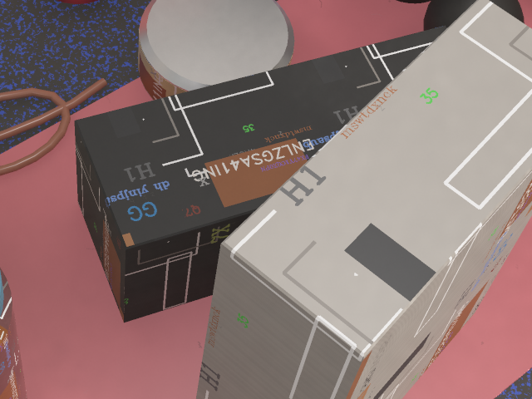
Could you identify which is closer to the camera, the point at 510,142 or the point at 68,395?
the point at 510,142

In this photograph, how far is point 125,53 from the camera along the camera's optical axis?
2.167 ft

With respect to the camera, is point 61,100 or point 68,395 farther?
point 61,100

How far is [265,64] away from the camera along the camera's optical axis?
0.619m

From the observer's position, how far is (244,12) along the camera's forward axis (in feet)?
2.090

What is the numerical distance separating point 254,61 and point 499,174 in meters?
0.244

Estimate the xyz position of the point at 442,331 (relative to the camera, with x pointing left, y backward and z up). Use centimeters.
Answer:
(-7.8, -51.3, -5.8)

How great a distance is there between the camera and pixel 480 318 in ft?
1.940

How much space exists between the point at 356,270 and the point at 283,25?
287 millimetres

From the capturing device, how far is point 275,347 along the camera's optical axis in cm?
39.8

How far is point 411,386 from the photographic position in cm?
56.2

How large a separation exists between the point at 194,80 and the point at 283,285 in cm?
26.0

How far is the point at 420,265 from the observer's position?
0.378 metres

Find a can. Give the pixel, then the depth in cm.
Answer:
(209, 42), 62.3 cm

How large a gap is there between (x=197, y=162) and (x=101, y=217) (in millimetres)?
52

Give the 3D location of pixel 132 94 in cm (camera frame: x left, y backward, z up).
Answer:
(7.4, -64.2, 5.8)

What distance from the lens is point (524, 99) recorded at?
0.421m

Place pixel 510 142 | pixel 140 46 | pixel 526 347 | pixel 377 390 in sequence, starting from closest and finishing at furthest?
1. pixel 510 142
2. pixel 377 390
3. pixel 526 347
4. pixel 140 46
